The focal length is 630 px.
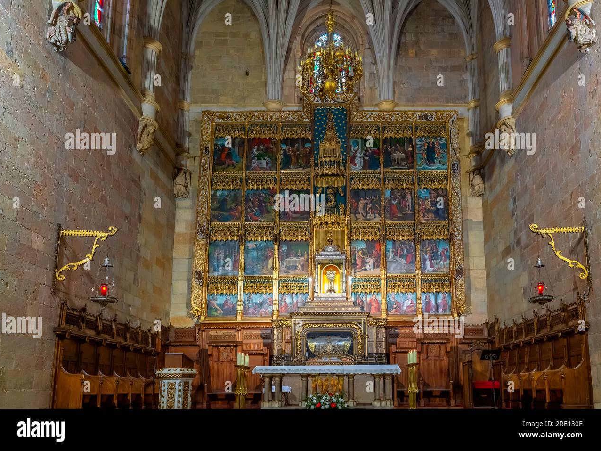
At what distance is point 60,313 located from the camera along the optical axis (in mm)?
11197

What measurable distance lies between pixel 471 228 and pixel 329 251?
4.68 meters

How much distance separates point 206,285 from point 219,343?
69.2 inches

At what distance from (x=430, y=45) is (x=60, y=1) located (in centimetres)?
1318

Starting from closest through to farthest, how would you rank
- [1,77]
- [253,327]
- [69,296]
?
[1,77]
[69,296]
[253,327]

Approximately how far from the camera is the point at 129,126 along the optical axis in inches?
600

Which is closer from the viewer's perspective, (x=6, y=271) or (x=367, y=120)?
(x=6, y=271)

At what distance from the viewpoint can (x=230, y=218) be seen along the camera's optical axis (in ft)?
63.0

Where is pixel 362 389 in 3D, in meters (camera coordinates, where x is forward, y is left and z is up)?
(14.38, -1.43, -3.75)

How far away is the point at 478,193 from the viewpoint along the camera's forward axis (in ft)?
62.6

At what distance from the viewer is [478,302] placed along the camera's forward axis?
1852 cm

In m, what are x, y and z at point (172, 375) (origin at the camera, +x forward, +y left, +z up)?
(9.85, 2.02, -2.36)

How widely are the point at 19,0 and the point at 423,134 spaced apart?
1284 centimetres

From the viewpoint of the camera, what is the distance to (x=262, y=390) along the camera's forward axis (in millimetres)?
15569

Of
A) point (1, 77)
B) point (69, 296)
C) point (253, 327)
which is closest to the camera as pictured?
point (1, 77)

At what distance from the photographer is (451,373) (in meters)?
17.6

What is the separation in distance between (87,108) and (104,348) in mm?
5027

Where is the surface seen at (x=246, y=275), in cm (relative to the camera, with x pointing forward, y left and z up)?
(1870, 163, -151)

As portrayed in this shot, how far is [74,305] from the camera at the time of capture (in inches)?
466

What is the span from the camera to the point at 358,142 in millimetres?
19753

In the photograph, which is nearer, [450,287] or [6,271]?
[6,271]

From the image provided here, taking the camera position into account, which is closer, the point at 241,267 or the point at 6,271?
the point at 6,271

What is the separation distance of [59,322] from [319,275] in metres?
8.21
